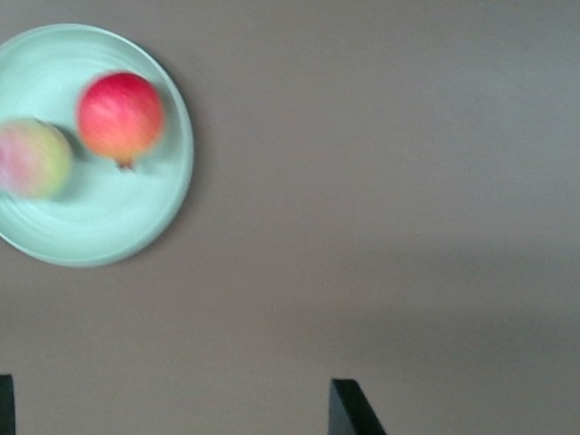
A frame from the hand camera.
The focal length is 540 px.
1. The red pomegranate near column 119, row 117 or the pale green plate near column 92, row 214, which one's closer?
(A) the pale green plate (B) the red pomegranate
B
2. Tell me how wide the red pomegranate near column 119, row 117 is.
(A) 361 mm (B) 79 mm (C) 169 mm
B
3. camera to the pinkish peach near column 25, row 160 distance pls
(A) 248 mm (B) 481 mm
B
